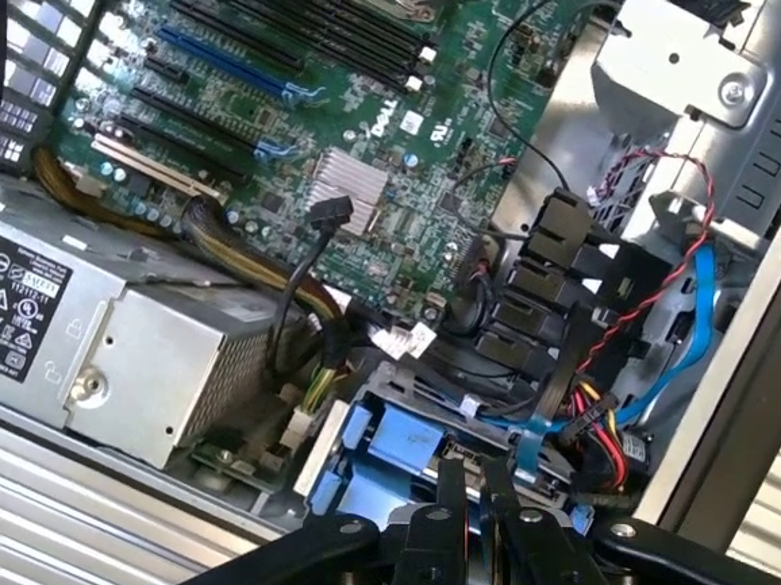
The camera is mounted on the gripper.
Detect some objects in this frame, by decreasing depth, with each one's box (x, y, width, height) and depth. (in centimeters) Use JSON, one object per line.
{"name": "green motherboard", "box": [49, 0, 529, 320], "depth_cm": 35.1}
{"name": "silver heat sink", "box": [307, 149, 81, 87], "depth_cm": 34.5}
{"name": "black power connector", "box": [308, 196, 46, 35], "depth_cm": 29.8}
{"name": "silver metal bracket", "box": [593, 0, 174, 128], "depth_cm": 27.4}
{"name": "blue flat cable", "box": [616, 245, 100, 181], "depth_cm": 23.1}
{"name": "silver metal bracket", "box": [649, 192, 120, 67], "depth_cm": 22.4}
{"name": "silver power supply", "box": [0, 189, 274, 278], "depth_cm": 21.2}

